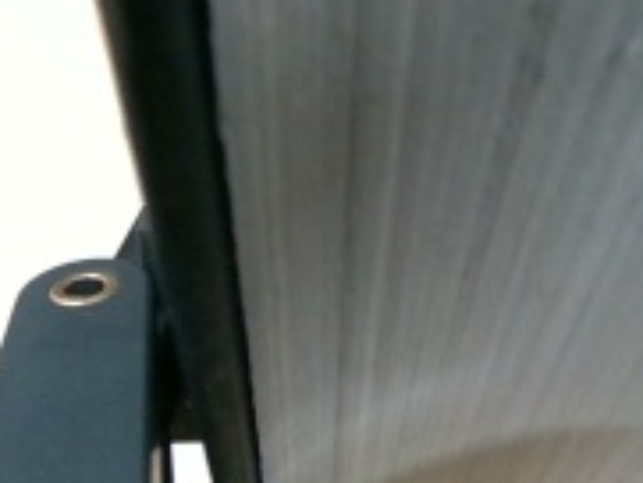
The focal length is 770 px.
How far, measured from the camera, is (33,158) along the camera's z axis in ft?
0.682

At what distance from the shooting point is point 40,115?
219 millimetres

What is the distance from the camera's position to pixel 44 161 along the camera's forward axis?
8.13 inches

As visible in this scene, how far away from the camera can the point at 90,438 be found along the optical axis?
0.201 ft

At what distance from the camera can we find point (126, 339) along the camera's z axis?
7.2 centimetres

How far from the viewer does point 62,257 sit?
0.186 meters

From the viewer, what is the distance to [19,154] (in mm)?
209
